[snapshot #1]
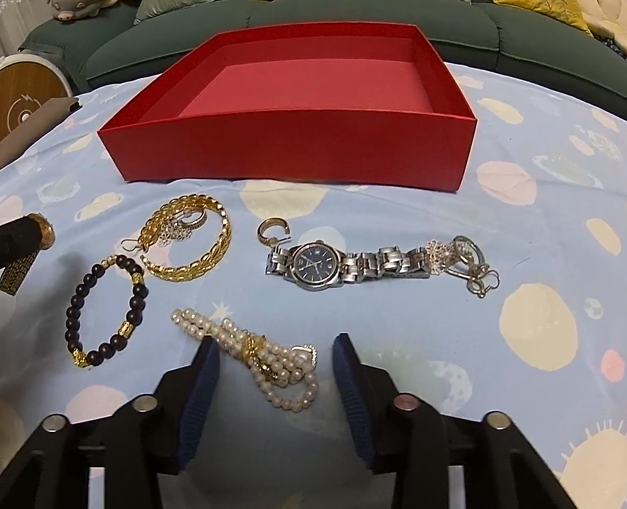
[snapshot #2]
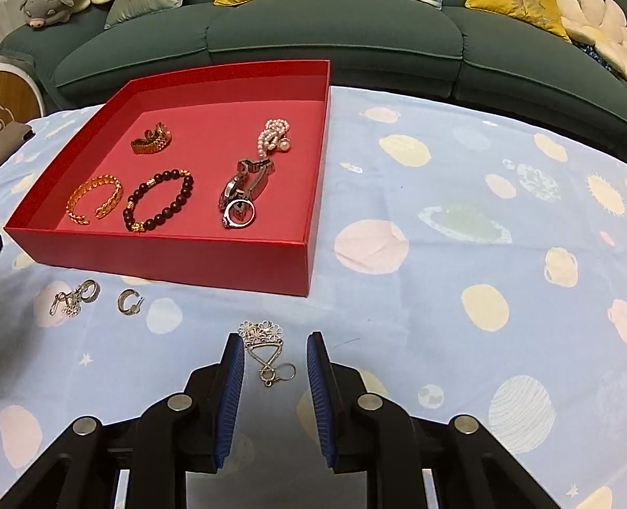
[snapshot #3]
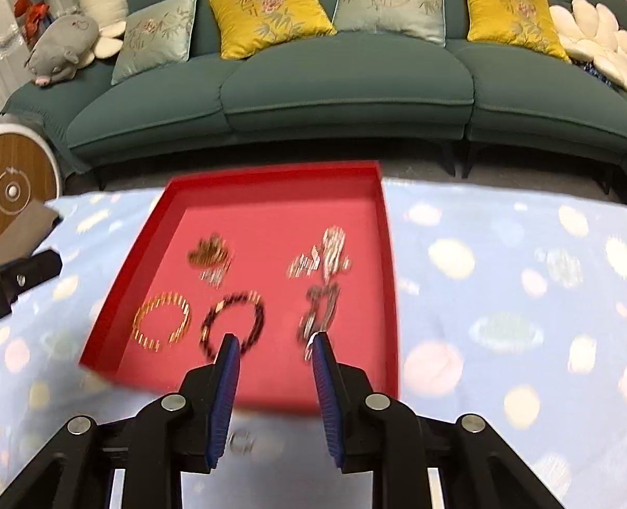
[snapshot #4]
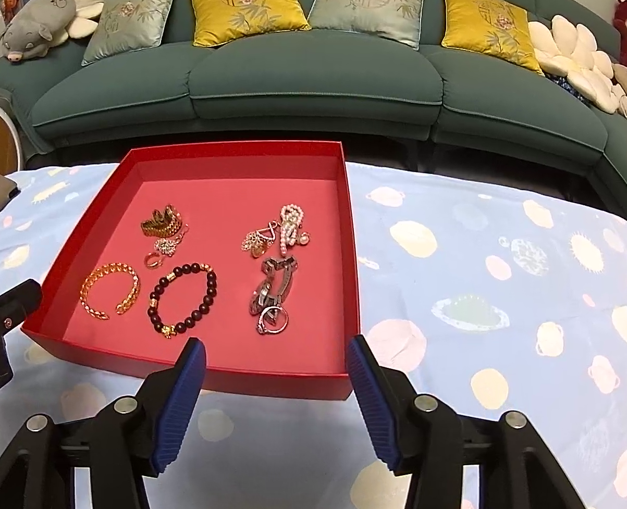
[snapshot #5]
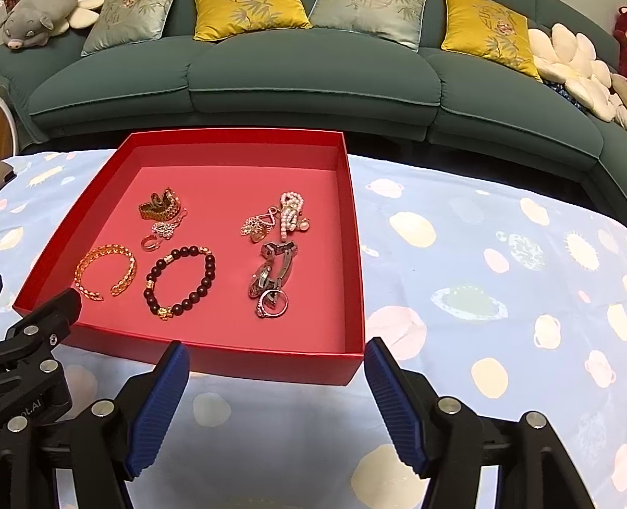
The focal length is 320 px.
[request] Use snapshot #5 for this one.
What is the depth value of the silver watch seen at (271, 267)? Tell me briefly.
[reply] The camera is 23 cm from the silver watch seen at (271, 267).
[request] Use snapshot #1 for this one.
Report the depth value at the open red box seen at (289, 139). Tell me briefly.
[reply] 17 cm, roughly.
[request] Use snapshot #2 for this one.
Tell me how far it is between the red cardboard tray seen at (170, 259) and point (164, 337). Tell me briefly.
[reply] roughly 5 cm
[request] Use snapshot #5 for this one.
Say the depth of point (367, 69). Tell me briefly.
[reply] About 75 cm.
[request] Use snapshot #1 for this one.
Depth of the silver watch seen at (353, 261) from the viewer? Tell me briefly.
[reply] Depth: 15 cm.
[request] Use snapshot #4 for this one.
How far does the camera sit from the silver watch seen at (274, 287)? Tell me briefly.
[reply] Estimated at 25 cm.
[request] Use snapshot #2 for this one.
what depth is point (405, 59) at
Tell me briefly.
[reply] It's roughly 70 cm from the lens.
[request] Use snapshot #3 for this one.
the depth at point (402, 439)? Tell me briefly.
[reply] That's 6 cm.
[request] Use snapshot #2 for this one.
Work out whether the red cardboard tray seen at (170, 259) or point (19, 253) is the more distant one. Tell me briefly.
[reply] Point (19, 253) is further.
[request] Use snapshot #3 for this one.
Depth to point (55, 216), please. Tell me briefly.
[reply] Close to 41 cm.
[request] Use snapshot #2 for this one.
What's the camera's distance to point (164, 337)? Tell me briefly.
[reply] It's roughly 17 cm from the lens.
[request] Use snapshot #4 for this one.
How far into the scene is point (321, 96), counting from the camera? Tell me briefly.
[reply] Estimated at 76 cm.
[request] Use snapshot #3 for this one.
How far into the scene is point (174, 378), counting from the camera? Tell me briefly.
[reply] Somewhere near 24 cm.
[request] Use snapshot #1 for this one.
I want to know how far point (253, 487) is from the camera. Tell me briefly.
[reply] Roughly 10 cm from the viewpoint.
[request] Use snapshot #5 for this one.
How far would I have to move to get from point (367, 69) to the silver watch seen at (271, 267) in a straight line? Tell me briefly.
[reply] I'd say 74 cm.
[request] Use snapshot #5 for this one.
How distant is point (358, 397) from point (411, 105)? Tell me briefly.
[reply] Just about 80 cm.
